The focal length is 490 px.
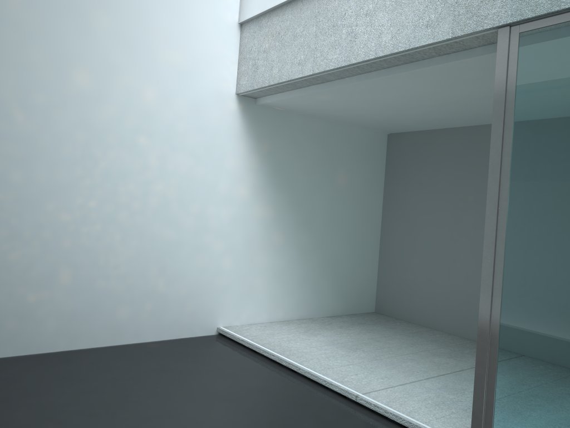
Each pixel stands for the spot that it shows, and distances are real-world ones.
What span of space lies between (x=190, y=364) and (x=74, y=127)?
1.87m

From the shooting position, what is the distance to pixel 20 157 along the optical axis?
11.0 ft

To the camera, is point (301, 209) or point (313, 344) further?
point (301, 209)

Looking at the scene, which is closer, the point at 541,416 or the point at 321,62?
the point at 541,416

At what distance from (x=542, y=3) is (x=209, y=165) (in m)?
2.75

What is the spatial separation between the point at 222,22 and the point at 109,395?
3029 millimetres

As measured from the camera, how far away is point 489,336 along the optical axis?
2.34m

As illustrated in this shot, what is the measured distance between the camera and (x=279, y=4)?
12.6 feet

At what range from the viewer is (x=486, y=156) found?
15.0 feet

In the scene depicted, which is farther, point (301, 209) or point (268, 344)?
point (301, 209)

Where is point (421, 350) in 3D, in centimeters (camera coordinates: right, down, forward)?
(113, 127, 408)

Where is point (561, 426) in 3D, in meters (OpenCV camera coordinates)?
(1.16, 0.96, 2.06)

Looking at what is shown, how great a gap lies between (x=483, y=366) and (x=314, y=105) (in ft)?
8.68

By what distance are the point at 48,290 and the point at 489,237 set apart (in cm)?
290

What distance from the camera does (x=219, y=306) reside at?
431cm

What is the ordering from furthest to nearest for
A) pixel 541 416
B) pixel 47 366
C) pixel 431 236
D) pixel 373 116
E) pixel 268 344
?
pixel 431 236 → pixel 373 116 → pixel 268 344 → pixel 47 366 → pixel 541 416

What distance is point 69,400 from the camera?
8.90ft

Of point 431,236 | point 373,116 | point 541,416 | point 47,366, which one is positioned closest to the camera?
point 541,416

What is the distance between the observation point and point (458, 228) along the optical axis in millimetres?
4747

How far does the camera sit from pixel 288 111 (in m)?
4.66

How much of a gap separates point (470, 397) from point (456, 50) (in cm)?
210

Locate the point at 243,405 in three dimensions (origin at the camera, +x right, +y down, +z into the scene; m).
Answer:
(-0.24, 1.19, 2.83)

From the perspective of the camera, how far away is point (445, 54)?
2862 mm
